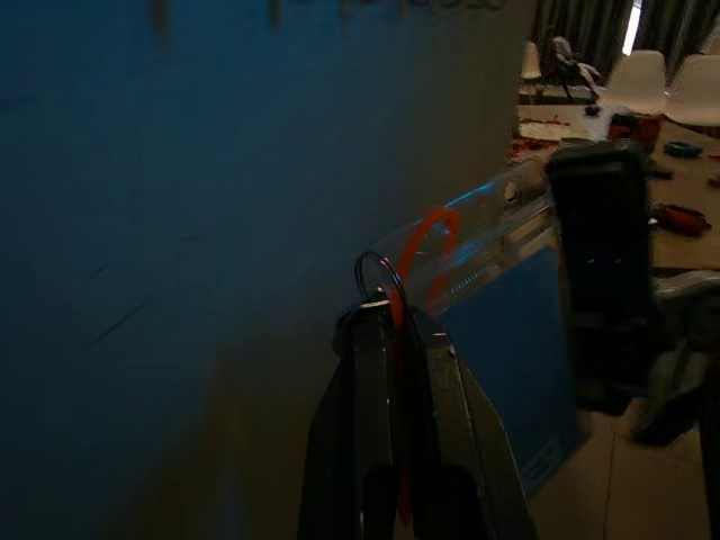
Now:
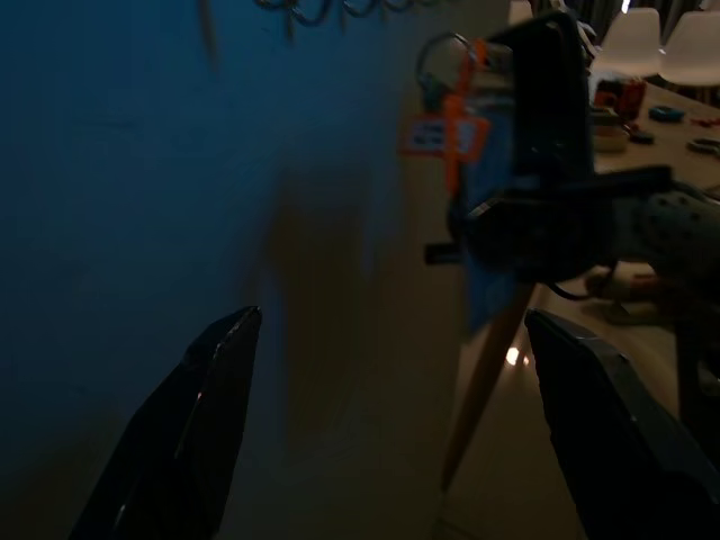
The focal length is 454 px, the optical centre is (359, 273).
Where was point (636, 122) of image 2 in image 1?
[652, 156]
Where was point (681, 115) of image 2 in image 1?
[698, 151]
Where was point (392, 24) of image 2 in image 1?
[405, 19]
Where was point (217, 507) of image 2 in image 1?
on the gripper
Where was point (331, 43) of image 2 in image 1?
[330, 29]
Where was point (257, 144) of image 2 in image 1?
[226, 146]
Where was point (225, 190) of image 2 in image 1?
[178, 205]
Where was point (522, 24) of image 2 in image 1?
moved
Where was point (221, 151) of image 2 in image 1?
[171, 150]
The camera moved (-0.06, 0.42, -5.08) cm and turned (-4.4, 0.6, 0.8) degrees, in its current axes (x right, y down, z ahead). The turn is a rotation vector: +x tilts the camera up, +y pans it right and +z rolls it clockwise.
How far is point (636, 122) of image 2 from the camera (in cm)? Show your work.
Match in image 1: (652, 156)
Lens distortion: small
With the camera's turn undone = (652, 156) rotated by (4.4, -0.6, -0.8) degrees = (650, 115)
Shift in x = 650 - 636 = 14 px
Pixels from centre = 650 - 359 = 291 px
Depth = (focal length × move right - pixels from centre × move ahead) / shift = (454 × (-0.06) - 291 × (-5.08)) / 14 = (-27.24 - (-1478.28)) / 14 = 1451.04 / 14 = 103.6 cm
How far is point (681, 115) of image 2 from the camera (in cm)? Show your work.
Match in image 1: (698, 151)
Lens distortion: small
With the camera's turn undone = (698, 151) rotated by (4.4, -0.6, -0.8) degrees = (697, 109)
Shift in x = 697 - 681 = 16 px
Pixels from centre = 697 - 359 = 338 px
Depth = (focal length × move right - pixels from centre × move ahead) / shift = (454 × (-0.06) - 338 × (-5.08)) / 16 = (-27.24 - (-1717.04)) / 16 = 1689.8 / 16 = 105.6 cm
